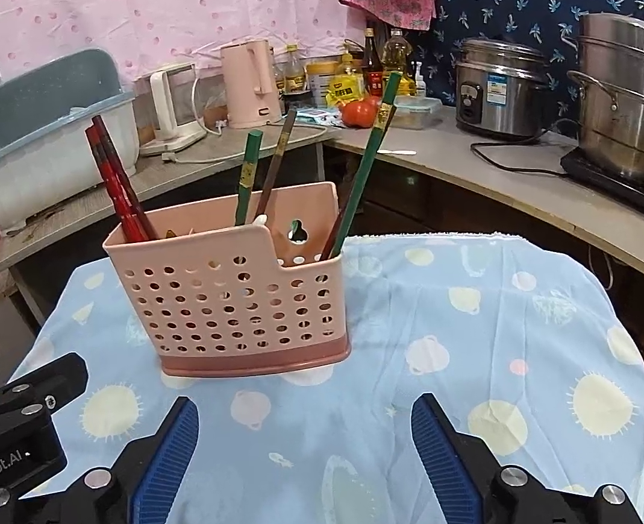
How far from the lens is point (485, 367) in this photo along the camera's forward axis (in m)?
0.30

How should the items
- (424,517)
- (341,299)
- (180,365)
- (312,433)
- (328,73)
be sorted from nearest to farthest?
1. (424,517)
2. (312,433)
3. (341,299)
4. (180,365)
5. (328,73)

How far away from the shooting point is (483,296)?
358mm

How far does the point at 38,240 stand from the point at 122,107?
12.10 inches

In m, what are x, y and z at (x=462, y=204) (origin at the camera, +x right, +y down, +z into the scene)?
(0.291, -0.124, 0.733)

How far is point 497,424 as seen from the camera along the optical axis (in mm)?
248

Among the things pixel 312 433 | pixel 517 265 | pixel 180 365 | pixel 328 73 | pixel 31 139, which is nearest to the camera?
pixel 312 433

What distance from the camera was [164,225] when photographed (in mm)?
311

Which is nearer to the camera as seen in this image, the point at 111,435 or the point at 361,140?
the point at 111,435

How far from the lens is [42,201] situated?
1.945 feet

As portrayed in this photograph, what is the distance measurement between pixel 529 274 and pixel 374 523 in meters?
0.31

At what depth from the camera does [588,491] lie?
0.18 m

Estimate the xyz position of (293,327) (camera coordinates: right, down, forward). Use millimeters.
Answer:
(-24, 53, 304)

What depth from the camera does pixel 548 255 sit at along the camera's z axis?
1.317 feet

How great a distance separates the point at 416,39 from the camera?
1.19 meters

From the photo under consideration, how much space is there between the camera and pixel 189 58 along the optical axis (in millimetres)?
893

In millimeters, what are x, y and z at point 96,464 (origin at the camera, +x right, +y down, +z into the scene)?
(-192, 166, 241)

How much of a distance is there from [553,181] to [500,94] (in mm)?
284

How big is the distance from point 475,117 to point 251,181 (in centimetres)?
81.8

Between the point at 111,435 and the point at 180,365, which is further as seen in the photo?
the point at 180,365

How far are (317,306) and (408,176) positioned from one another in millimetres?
657

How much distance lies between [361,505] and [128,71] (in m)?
1.02
